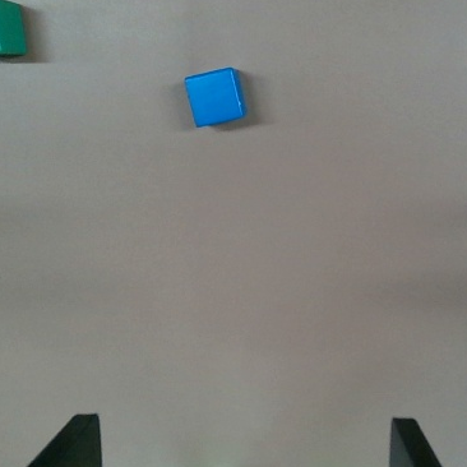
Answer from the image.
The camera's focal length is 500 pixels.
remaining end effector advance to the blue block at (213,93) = 350 millimetres
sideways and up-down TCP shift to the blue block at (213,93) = left 56 millimetres, up 176 millimetres
